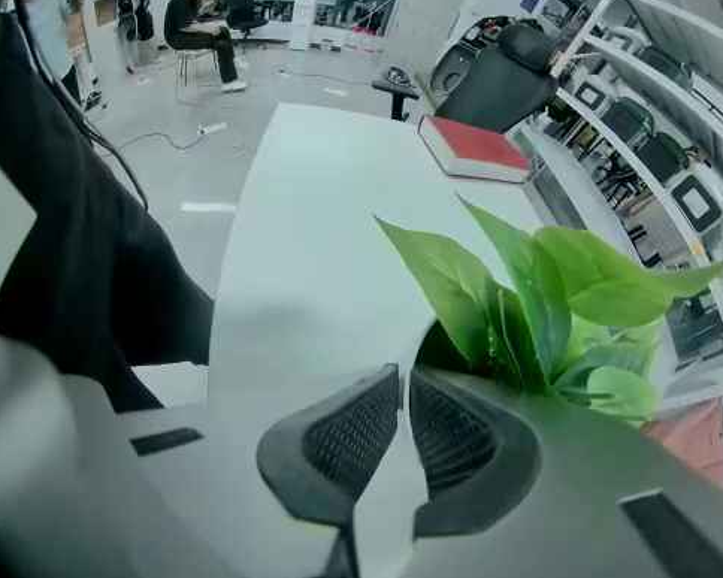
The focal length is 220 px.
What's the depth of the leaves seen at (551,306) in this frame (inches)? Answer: Around 3.2 inches.
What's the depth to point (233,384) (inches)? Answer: Around 8.1 inches.
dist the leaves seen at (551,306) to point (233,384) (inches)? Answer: Around 10.1 inches.
